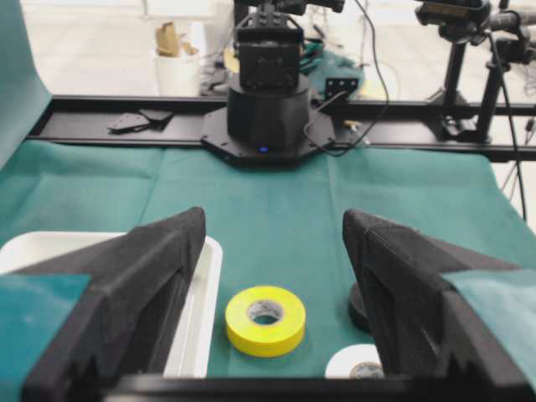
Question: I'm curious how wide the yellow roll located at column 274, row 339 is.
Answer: Just about 72 mm.

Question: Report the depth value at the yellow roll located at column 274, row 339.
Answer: 472 mm or so.

